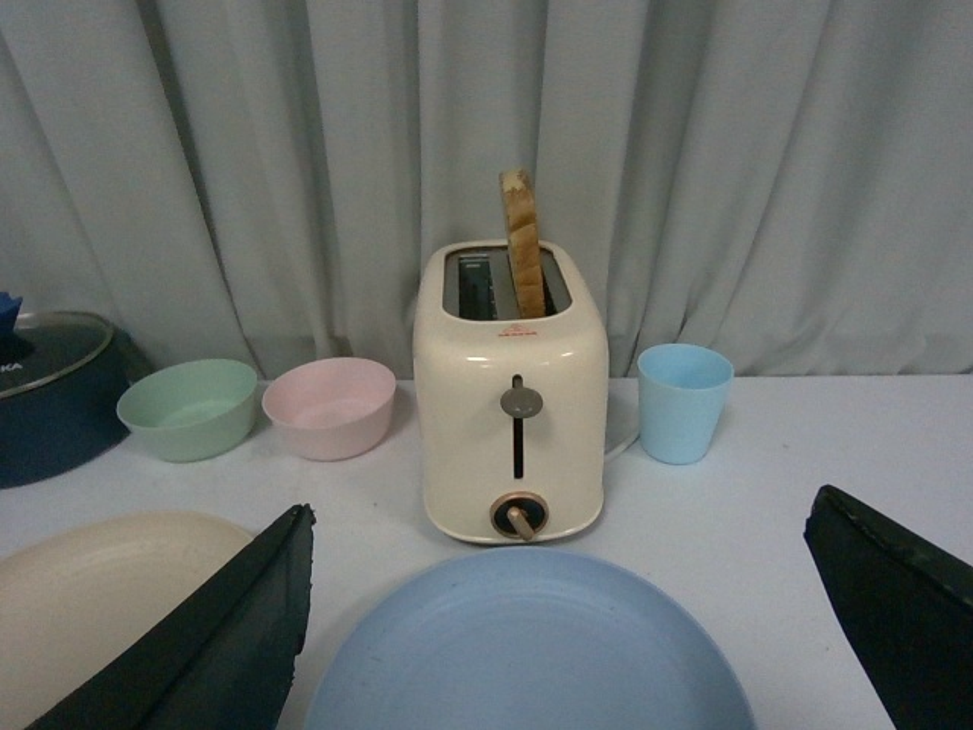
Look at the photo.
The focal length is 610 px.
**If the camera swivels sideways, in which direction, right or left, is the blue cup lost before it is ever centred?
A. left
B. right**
A.

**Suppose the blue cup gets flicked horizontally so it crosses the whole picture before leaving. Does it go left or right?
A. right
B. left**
B.

